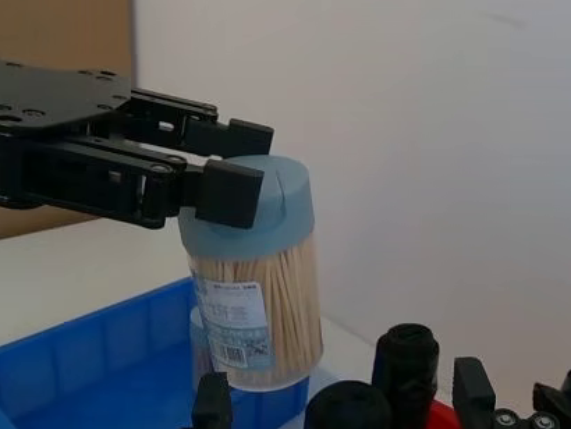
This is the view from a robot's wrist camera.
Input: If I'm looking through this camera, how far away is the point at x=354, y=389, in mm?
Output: Depth: 290 mm.
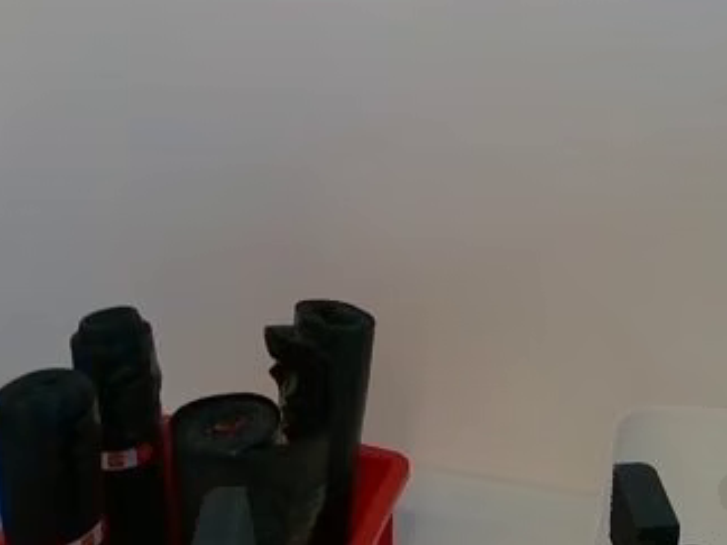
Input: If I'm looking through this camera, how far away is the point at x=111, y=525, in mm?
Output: Depth: 487 mm.
